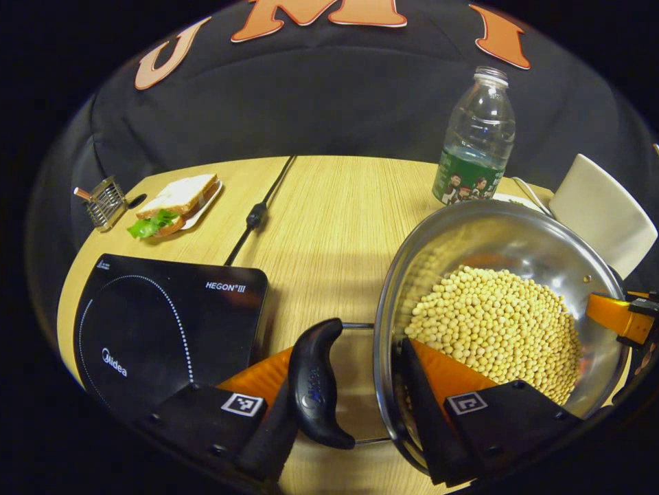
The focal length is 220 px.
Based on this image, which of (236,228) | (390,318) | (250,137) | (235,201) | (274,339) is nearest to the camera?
(390,318)

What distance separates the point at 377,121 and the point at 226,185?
1.004 ft

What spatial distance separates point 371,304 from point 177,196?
312 mm

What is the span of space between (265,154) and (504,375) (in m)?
0.555

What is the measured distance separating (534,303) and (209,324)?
28.4 centimetres

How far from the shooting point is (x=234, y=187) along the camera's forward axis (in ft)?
1.094

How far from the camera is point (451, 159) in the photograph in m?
0.161

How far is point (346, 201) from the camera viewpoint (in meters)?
0.287

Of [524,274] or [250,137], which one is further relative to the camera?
[250,137]

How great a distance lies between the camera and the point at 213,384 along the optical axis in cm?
9.3

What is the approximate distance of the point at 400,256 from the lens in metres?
0.125

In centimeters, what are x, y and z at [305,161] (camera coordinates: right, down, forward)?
(-5.0, -18.6, 38.8)

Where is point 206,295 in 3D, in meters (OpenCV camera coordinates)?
(-0.093, 0.040, 0.140)

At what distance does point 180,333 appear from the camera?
11.5 cm

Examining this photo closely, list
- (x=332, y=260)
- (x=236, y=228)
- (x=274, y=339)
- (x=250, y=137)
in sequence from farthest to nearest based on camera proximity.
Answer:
(x=250, y=137)
(x=236, y=228)
(x=332, y=260)
(x=274, y=339)

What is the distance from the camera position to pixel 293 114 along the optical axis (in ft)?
1.122

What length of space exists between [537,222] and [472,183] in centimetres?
8.7

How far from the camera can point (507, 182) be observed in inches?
13.41

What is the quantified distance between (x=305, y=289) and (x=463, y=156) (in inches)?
7.82

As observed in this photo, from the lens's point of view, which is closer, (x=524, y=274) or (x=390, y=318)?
(x=390, y=318)

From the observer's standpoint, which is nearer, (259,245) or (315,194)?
(259,245)

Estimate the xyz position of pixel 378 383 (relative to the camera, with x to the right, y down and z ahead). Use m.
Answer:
(0.021, 0.073, 0.082)

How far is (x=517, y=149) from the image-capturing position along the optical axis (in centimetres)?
29.8
